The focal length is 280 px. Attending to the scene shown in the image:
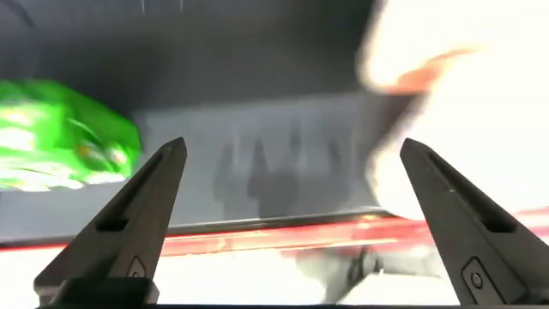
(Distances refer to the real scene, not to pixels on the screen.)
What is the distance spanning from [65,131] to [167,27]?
226 mm

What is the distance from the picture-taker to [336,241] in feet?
0.94

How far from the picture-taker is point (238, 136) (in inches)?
12.63

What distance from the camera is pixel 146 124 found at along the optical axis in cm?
33.3

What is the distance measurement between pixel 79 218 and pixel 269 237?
204 millimetres

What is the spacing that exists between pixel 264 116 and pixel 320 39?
0.13 m

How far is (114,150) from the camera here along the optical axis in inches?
10.84

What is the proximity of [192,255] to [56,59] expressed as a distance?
1.054 feet

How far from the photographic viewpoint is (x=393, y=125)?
1.040 ft

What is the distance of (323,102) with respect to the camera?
33.1 centimetres

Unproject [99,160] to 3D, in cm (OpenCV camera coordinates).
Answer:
(-16.2, 0.1, 25.5)

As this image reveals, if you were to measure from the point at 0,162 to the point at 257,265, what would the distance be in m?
0.24

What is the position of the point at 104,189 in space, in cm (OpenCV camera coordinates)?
(-18.9, 3.2, 30.6)

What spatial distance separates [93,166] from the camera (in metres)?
0.25

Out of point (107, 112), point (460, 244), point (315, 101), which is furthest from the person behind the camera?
point (315, 101)

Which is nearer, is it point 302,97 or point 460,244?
point 460,244

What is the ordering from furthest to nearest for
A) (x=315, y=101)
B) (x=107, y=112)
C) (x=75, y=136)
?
(x=315, y=101) → (x=107, y=112) → (x=75, y=136)

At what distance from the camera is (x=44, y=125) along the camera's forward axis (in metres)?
0.22

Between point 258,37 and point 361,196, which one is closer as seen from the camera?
point 361,196

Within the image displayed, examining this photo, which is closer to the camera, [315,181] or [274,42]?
[315,181]

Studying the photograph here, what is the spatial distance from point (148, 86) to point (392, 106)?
0.30 meters

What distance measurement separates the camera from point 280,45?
1.185ft

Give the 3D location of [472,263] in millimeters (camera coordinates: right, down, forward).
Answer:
(58, 30, 83)
